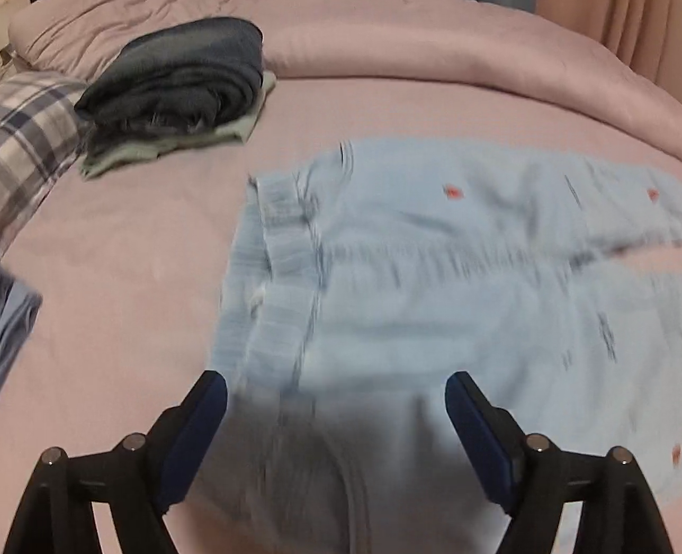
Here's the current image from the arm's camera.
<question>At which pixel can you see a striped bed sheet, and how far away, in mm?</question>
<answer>No striped bed sheet in view, so I can't say.</answer>
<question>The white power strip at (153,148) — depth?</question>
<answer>I'd need a view that shows the white power strip, and this one doesn't.</answer>
<question>Between pixel (201,280) and the matching pink comforter at (445,45), which is nearer the lens?</question>
<answer>Closer: pixel (201,280)</answer>
<question>What's the length of the vector from pixel (336,77) to pixel (206,521)?</question>
<answer>Looks like 539 mm.</answer>
